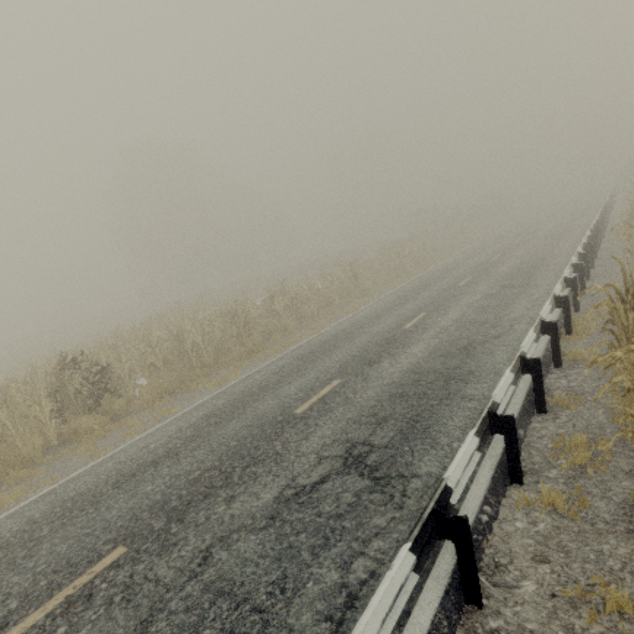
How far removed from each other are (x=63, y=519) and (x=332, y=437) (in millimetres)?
4330

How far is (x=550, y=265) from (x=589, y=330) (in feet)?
29.7

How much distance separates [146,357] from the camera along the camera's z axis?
575 inches

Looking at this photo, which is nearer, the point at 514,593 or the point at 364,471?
the point at 514,593

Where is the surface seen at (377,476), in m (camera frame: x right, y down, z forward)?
(0.77, 2.09, 5.97)

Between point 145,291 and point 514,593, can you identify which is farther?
point 145,291

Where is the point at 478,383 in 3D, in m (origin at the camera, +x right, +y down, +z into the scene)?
(2.81, 1.22, 8.52)

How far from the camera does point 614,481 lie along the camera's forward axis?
211 inches

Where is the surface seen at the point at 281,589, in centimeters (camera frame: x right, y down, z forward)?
(-35, 263, 423)

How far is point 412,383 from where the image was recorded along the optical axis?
9.09 metres

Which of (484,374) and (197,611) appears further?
(484,374)

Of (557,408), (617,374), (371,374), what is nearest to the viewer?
(557,408)

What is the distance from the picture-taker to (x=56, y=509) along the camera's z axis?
6926mm

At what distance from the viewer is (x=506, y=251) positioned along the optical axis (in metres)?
25.2

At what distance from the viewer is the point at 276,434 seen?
792cm

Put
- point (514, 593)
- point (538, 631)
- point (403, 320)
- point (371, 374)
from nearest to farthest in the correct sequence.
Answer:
point (538, 631), point (514, 593), point (371, 374), point (403, 320)

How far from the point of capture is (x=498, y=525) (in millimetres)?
4885

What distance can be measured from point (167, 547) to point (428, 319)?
1057 cm
